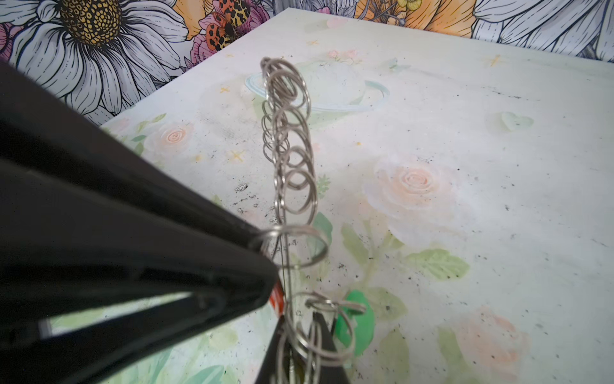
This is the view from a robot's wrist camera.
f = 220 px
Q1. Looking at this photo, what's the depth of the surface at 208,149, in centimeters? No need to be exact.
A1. 34 cm

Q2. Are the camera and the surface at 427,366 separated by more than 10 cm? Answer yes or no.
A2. yes

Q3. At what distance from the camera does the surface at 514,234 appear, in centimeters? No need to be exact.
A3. 21 cm

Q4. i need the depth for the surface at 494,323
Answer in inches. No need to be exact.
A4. 7 in

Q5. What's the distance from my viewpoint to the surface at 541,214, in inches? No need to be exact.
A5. 8 in

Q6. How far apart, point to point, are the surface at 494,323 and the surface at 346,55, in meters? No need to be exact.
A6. 0.44 m

